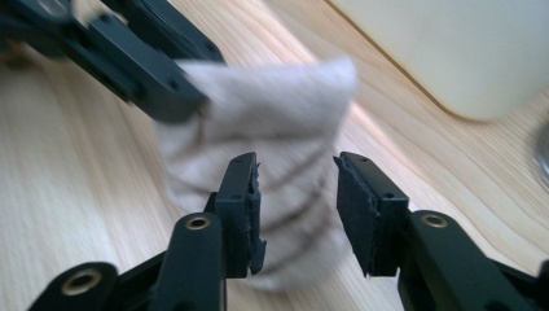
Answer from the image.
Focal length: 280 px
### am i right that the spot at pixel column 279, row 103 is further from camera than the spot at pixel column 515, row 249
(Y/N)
N

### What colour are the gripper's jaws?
Black

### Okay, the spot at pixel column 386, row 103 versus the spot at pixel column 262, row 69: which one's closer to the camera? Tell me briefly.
The spot at pixel column 262, row 69, it seems.

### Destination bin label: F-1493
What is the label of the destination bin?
F-1493

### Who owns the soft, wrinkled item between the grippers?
I can't tell from the photo who owns it.

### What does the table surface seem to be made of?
It seems to be made of light-coloured wood.

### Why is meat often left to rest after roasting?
Resting helps the meat hold on to more of its juices when it is cut.

